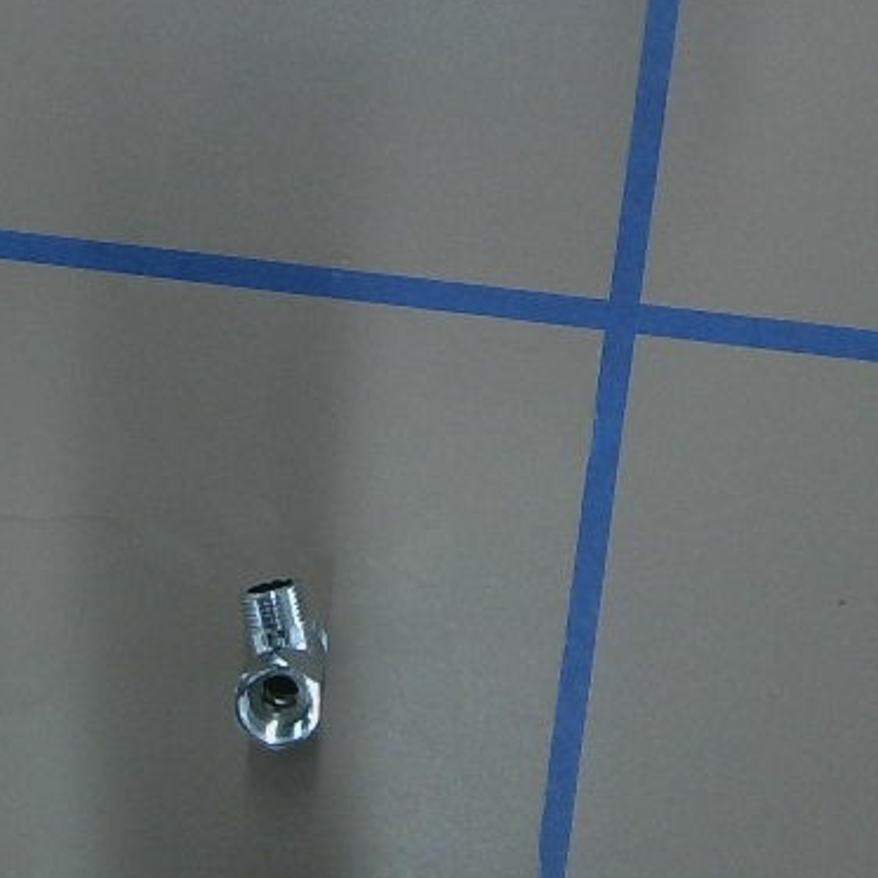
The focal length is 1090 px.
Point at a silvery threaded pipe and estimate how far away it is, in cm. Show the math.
Location: (276, 688)
Endpoints: (276, 747), (287, 581)
Span in pixels = sqrt((287 - 276)^2 + (747 - 581)^2) = 166 px
True span ≈ 4.8 cm
Depth = focal length * true span / span in pixels = 1090 * 4.8 / 166 = 31.5 cm
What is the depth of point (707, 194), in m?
0.35
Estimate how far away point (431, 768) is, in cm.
36.7
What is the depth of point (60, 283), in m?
0.37
